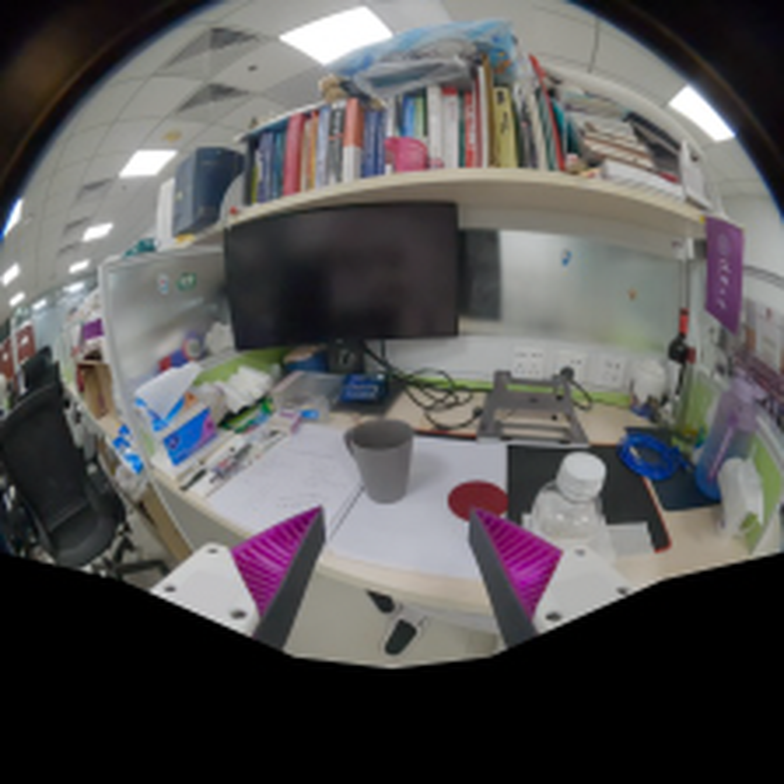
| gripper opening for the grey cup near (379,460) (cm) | 7.1 |
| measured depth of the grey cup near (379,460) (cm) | 36.8 |
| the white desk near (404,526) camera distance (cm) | 37.3 |
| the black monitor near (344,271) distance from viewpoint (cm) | 63.7 |
